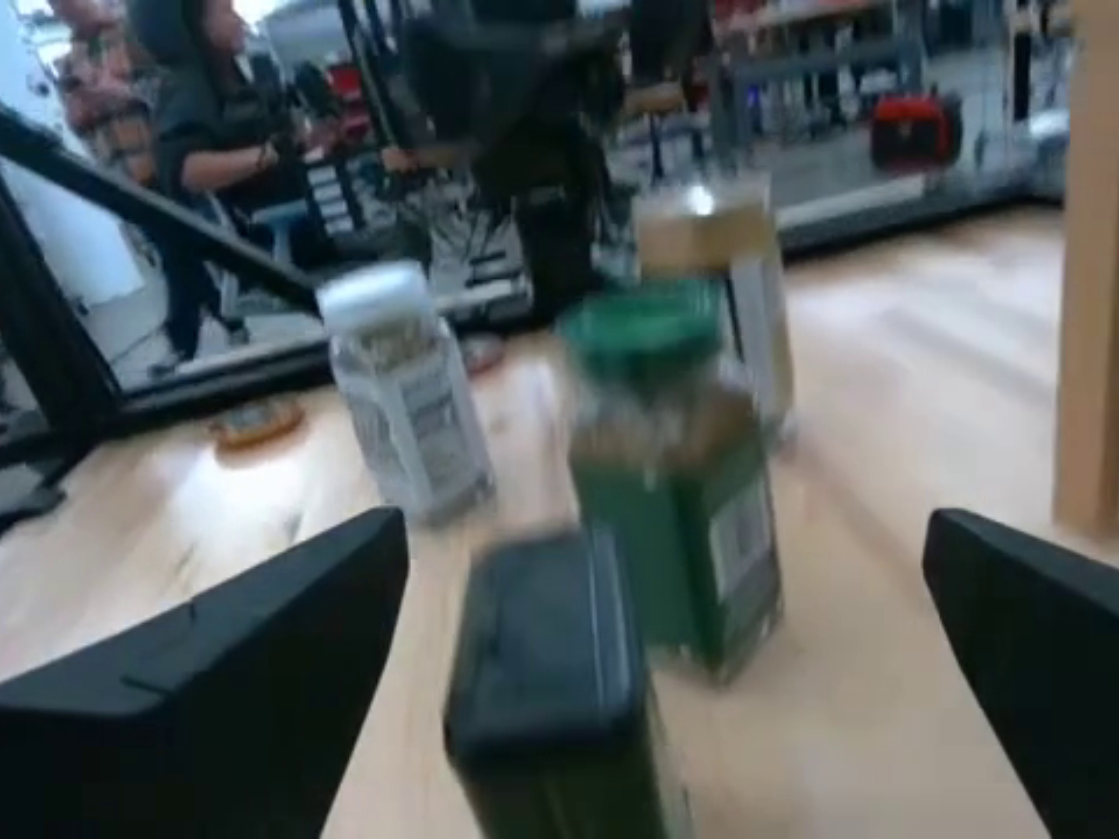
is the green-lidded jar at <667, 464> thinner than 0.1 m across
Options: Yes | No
Yes
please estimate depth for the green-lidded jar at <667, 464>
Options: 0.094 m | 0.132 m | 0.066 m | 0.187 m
0.187 m
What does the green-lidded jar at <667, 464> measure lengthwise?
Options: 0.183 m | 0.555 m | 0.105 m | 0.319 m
0.105 m
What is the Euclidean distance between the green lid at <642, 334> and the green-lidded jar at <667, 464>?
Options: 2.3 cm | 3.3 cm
3.3 cm
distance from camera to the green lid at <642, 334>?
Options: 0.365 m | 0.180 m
0.180 m
